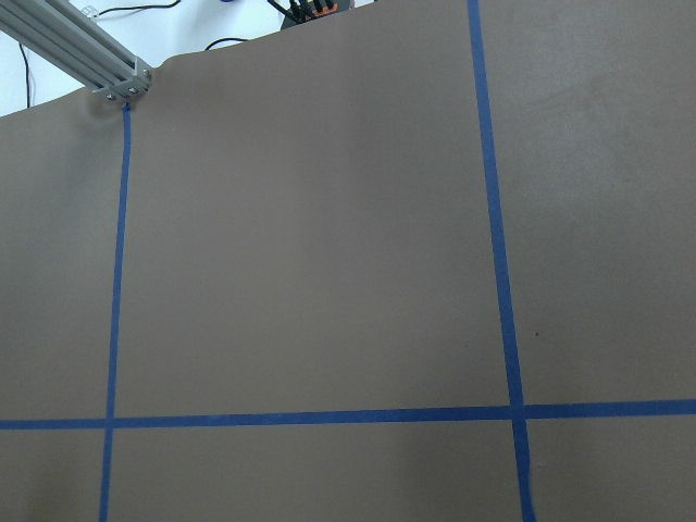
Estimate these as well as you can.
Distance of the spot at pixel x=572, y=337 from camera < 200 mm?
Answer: No.
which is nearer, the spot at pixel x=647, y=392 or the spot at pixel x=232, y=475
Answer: The spot at pixel x=647, y=392.
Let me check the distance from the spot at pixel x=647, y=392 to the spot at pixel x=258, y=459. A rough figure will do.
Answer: 316 mm.
